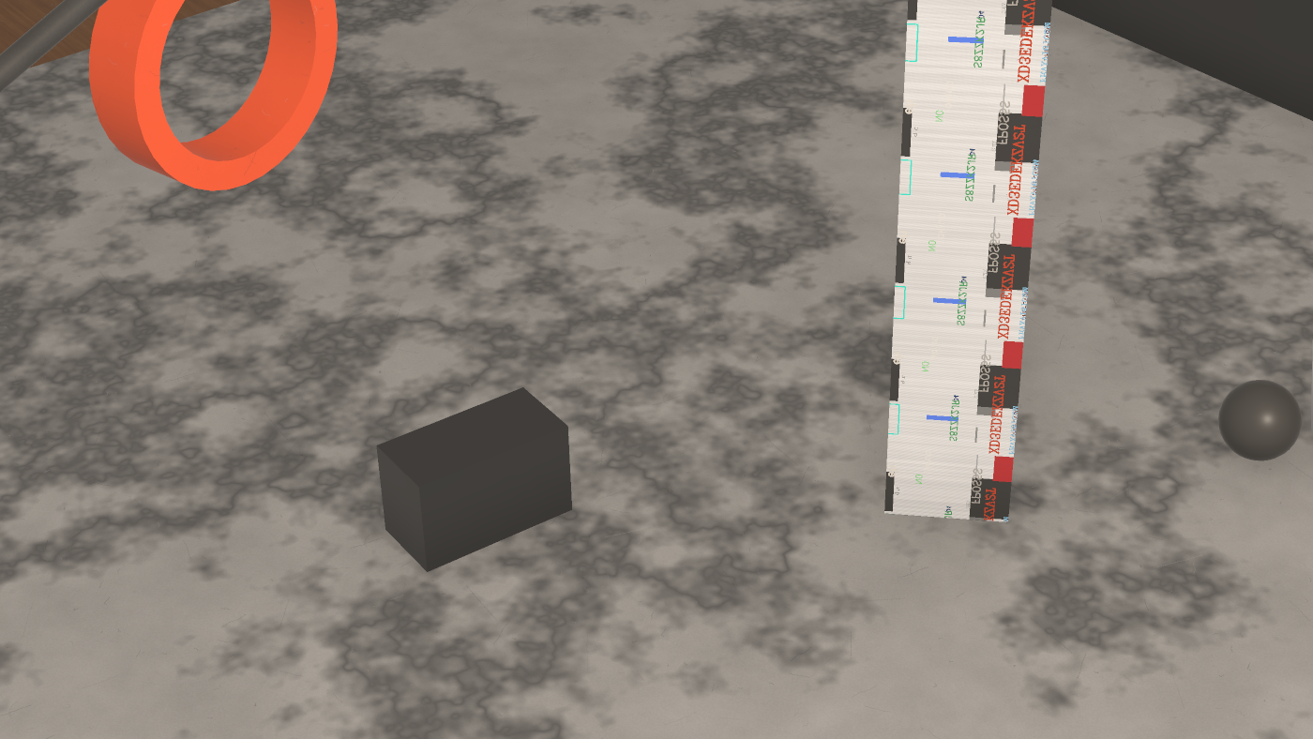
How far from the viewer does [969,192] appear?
98.9 centimetres

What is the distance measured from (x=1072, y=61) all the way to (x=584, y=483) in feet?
1.787

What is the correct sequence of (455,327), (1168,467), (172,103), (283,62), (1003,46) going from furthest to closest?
(172,103) > (455,327) > (1168,467) > (1003,46) > (283,62)

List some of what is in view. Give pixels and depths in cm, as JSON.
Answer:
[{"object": "block", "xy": [475, 478], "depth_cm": 105.5}]

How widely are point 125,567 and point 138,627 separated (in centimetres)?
4.6

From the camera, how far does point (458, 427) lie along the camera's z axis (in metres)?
1.075

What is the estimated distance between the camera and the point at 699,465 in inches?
44.47

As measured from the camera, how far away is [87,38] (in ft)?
7.529

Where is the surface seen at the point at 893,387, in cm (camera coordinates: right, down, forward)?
(10.9, 0.8, 105.2)

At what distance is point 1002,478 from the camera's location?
107.2 centimetres

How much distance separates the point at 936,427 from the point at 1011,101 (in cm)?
17.2

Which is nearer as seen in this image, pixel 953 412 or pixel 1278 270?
pixel 953 412

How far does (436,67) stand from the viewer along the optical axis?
150.0 centimetres

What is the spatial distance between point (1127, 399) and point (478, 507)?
0.345 metres

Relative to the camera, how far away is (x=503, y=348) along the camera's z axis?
48.04 inches

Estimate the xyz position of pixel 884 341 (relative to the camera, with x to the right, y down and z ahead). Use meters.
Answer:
(0.122, -0.015, 1.218)

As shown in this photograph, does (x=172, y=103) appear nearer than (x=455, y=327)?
No

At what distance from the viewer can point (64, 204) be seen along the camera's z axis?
4.455ft
